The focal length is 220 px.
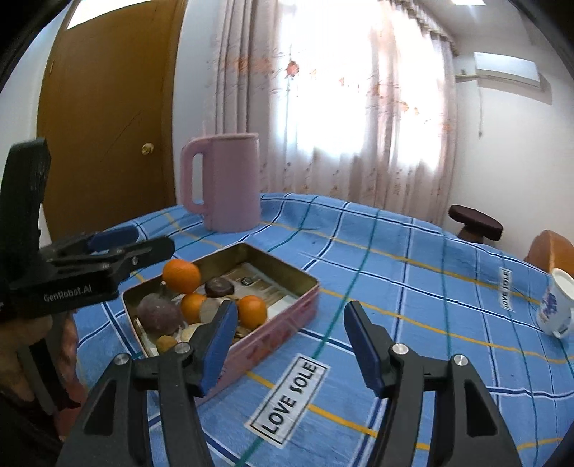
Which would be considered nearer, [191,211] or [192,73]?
[191,211]

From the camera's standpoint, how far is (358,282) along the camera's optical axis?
1.054 ft

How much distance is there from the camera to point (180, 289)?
0.229 metres

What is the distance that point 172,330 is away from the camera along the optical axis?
0.203 meters

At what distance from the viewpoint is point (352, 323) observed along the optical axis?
10.4cm

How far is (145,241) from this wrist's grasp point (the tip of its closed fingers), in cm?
11.2

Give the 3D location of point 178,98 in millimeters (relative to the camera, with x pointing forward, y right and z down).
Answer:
(794, -541, -723)

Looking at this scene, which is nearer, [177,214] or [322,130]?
[177,214]

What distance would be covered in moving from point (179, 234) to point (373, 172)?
50.36 inches

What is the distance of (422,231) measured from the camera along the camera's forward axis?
0.384m

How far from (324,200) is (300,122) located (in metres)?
0.761

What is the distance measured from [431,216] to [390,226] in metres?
1.994

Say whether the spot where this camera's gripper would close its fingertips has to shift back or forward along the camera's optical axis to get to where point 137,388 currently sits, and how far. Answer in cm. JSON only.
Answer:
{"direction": "back", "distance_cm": 7.4}

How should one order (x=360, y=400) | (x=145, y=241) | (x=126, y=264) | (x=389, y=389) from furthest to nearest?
(x=360, y=400), (x=145, y=241), (x=126, y=264), (x=389, y=389)

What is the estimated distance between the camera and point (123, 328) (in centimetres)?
20.2

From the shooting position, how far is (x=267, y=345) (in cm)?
19.8

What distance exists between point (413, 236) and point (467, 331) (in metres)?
0.222

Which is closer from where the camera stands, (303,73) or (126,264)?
(126,264)

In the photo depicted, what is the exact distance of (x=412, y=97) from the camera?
1265mm

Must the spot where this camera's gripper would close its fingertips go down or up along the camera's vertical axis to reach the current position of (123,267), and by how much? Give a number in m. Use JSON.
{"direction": "up", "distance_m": 0.024}

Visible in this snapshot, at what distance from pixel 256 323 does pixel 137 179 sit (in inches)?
40.78

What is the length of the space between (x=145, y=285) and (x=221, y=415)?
0.568ft

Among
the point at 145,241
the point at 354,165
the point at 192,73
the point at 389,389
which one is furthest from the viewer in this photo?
the point at 354,165

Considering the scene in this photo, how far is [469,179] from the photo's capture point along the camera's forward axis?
1710 millimetres

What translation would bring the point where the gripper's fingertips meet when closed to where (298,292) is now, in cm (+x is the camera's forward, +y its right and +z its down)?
(15.4, 1.1, 2.3)

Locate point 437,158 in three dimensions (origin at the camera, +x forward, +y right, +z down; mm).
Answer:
(1645, 1430, -849)

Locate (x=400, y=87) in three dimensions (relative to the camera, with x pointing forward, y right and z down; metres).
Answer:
(1.154, 0.817, -1.174)
